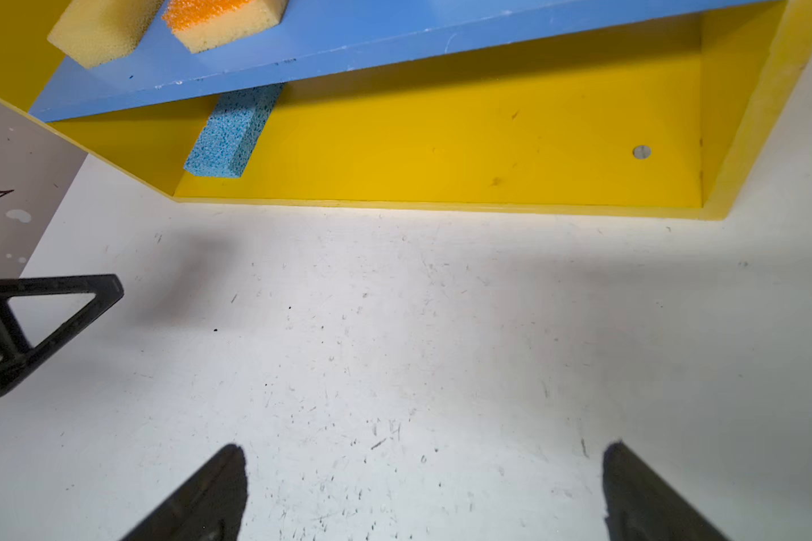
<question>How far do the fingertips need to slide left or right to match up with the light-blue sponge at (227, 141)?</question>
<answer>Left: 20.8 cm.</answer>
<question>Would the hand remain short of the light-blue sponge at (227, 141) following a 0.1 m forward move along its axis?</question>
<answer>Yes.</answer>
